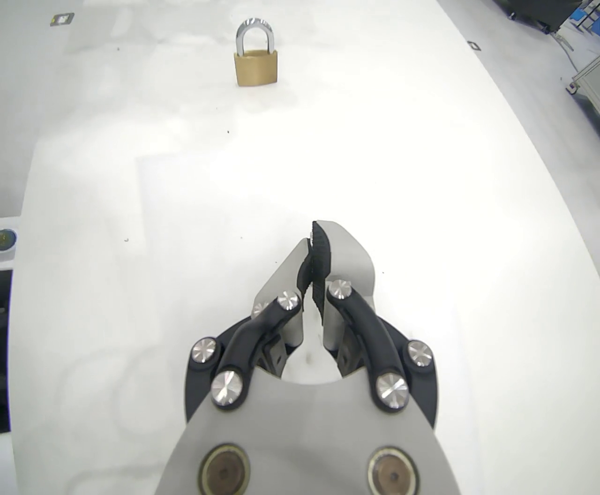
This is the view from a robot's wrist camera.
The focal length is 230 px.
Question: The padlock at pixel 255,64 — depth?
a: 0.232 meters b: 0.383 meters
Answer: a

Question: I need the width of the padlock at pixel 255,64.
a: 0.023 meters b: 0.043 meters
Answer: b

